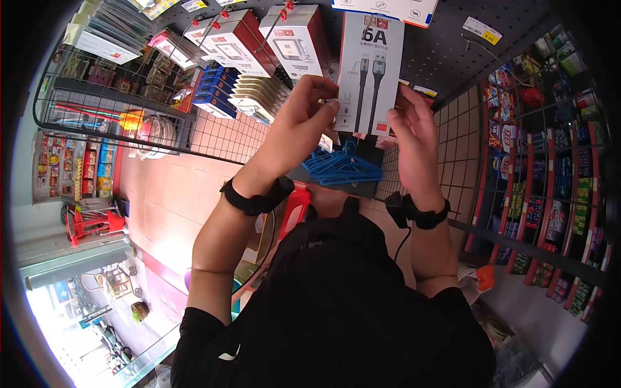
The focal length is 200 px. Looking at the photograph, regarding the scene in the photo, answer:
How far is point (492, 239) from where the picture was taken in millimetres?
1092

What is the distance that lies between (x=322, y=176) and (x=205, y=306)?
1081 millimetres

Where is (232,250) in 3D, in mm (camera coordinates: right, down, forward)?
(-120, 82, 268)

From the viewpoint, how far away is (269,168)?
0.750 ft

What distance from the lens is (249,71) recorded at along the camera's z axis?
14.90 inches

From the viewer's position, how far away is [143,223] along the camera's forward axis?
6.066ft

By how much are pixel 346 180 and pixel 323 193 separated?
236mm

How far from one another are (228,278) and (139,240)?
286.2cm

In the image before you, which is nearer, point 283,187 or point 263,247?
point 283,187

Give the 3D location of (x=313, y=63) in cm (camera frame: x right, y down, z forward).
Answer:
(-0.1, -23.8, 30.3)

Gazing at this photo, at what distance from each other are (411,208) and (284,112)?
23.3cm

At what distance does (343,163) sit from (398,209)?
0.950m

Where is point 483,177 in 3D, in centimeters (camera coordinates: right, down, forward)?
(129.8, -13.2, 111.0)

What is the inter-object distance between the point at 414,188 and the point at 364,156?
947 mm

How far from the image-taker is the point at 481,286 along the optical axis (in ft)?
3.116

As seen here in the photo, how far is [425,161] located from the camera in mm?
222

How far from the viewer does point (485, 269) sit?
0.934 metres

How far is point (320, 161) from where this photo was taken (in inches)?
48.89

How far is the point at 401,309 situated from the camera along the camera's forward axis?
1.643 ft
